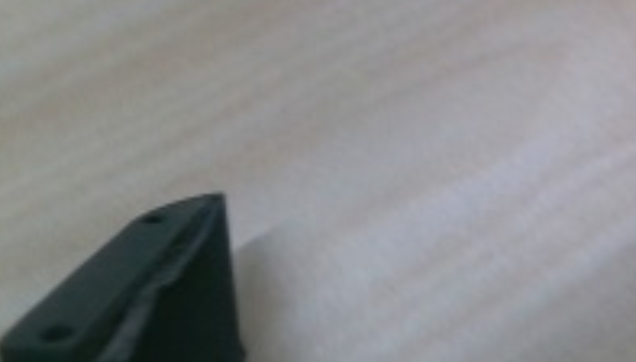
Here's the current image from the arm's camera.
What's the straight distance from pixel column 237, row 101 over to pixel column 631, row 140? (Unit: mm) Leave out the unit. 65
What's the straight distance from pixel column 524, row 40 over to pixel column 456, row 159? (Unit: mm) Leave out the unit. 25
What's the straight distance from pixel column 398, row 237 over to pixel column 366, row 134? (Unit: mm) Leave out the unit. 18
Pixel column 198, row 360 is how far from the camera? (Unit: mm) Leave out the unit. 81
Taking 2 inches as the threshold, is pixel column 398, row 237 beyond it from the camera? yep
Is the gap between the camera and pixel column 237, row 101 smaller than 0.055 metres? nope
